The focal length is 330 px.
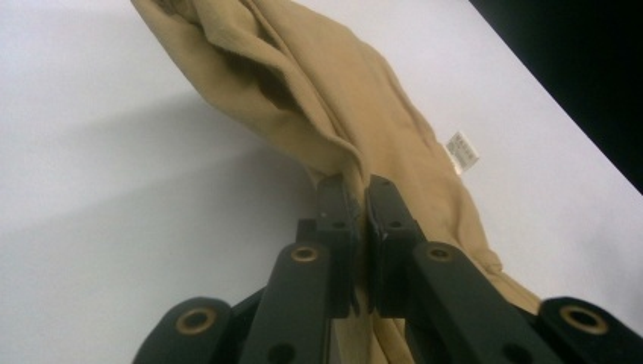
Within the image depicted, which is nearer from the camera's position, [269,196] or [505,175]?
[269,196]

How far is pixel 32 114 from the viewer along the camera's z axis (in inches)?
5.45

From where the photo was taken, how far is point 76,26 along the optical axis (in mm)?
168

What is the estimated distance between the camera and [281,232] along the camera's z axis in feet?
0.534

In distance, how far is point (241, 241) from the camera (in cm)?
15.2

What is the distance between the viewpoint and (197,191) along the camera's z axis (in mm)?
154

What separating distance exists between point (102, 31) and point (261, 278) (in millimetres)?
155

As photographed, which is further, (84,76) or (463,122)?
(463,122)

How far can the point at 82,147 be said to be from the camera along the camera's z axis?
14.1 centimetres

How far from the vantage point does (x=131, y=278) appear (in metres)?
0.125

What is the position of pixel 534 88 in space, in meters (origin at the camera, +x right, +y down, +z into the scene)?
(0.264, -0.116, 0.406)

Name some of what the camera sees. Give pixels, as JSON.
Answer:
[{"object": "cloth", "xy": [319, 97]}, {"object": "small white tag", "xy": [461, 149]}]

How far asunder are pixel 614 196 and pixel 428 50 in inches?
10.12

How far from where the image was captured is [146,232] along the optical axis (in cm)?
13.5

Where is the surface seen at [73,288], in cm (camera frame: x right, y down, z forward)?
(-8.8, 3.8, 11.6)

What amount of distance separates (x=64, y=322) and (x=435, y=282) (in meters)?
0.123

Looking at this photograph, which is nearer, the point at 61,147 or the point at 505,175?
the point at 61,147
